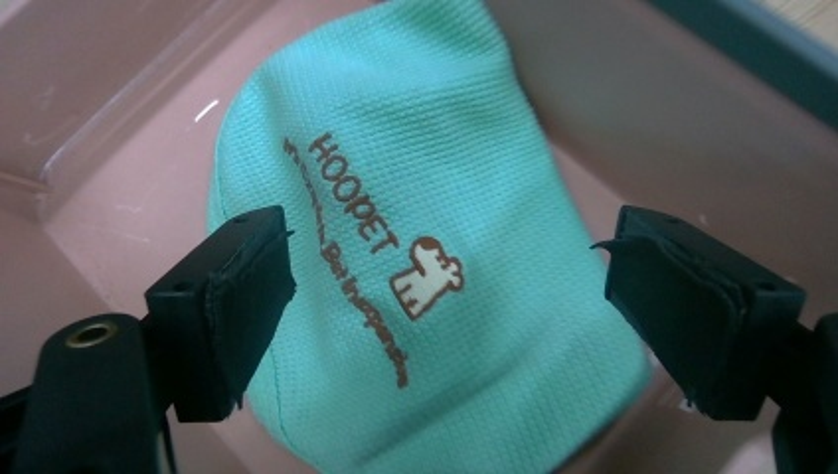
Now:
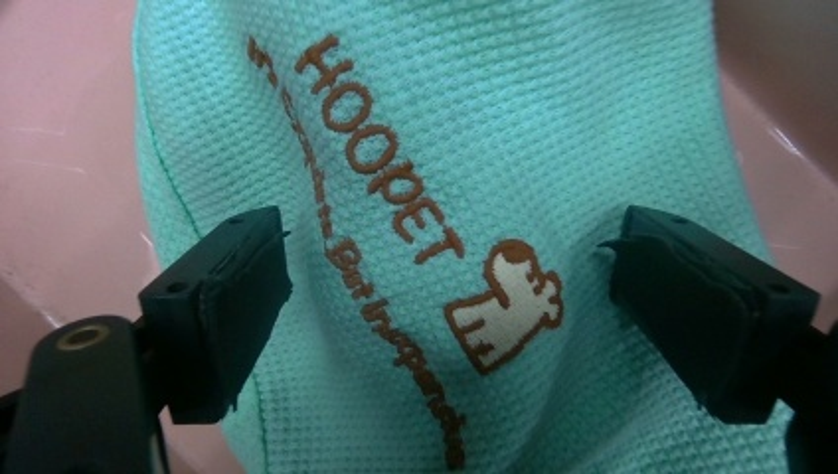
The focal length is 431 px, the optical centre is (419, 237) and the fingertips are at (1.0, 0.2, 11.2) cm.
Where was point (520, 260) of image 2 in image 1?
[431, 248]
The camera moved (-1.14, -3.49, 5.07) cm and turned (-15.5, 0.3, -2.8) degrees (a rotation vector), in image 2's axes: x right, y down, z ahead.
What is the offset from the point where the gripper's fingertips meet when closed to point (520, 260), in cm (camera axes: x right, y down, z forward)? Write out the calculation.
Same point in image 1: (431, 248)
Lens distortion: small
Corrected for the turn = (431, 248) rotated by (15.5, -0.3, 2.8) degrees = (431, 130)
Shift in y = 130 - 260 = -130 px
Pixels from centre = 130 - 237 = -107 px
Depth = (focal length * move down - pixels from centre * move ahead) / shift = (431 * (-3.49) - (-107) * 5.07) / (-130) = (-1504.19 - (-542.49)) / (-130) = -961.7 / (-130) = 7.4 cm
Right of the camera = (x - centre x) * depth / focal length = (520 - 419) * 7.4 / 431 = 1.7 cm
Down from the camera = (y - centre y) * depth / focal length = (260 - 237) * 7.4 / 431 = 0.4 cm
From the fingertips = (right, down, depth) - fingertips = (1.7, 0.4, 7.4) - (1.0, 0.2, 11.2) = (0.7, 0.2, -3.8) cm
Would closing now pinch that exact spot? maybe
